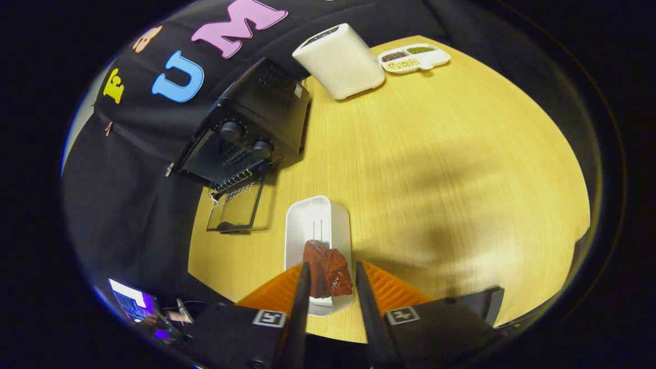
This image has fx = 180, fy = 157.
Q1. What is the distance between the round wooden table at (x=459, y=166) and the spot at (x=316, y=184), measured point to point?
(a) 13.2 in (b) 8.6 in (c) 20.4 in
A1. b

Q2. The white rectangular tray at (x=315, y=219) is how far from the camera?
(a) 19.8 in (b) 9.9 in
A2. b

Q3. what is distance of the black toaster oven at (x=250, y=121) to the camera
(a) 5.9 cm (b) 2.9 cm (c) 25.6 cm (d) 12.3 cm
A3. c

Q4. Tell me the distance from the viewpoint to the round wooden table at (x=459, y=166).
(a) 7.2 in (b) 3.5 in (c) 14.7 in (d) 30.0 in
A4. a

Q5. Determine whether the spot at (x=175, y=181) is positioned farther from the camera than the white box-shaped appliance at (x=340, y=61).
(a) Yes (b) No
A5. a

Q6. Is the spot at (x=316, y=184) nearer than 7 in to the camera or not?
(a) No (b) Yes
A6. a

